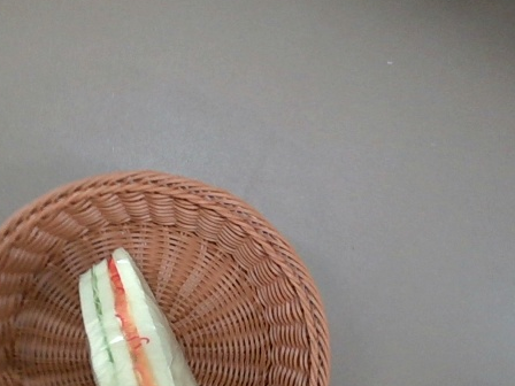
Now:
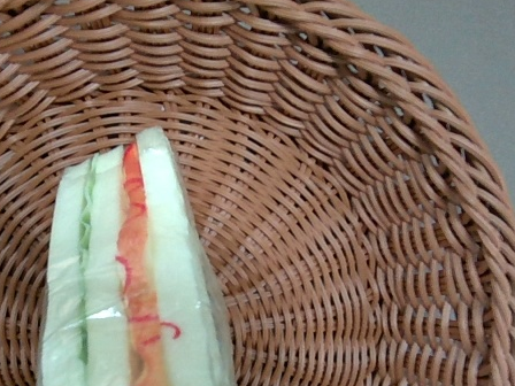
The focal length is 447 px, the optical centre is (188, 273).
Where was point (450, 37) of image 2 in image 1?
[266, 158]
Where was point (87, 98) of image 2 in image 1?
[82, 236]
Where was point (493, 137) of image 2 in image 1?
[305, 204]
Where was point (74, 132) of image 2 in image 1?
[79, 254]
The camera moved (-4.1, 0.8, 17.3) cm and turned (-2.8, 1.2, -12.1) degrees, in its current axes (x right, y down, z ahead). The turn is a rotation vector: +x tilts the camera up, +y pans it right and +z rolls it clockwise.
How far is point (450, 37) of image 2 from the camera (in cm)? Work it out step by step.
Match in image 1: (266, 158)
Lens distortion: small
Without the rotation = (266, 158) rotated by (2.8, -1.2, 12.1) degrees = (282, 153)
Parallax in x = 282 - 450 = -168 px
Pixels from centre = 282 - 188 = 94 px
Depth = (focal length * move right - pixels from centre * move ahead) / parallax = (447 * (-4.1) - 94 * 17.3) / (-168) = (-1832.7 - 1626.2) / (-168) = -3458.9 / (-168) = 20.6 cm
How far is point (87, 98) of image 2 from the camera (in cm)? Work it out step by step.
Match in image 1: (82, 236)
Lens distortion: small
Without the rotation = (82, 236) rotated by (2.8, -1.2, 12.1) degrees = (84, 191)
Parallax in y = 191 - 98 = 93 px
Pixels from centre = 191 - 273 = -82 px
Depth = (focal length * move down - pixels from centre * move ahead) / parallax = (447 * 0.8 - (-82) * 17.3) / 93 = (357.6 - (-1418.6)) / 93 = 1776.2 / 93 = 19.1 cm
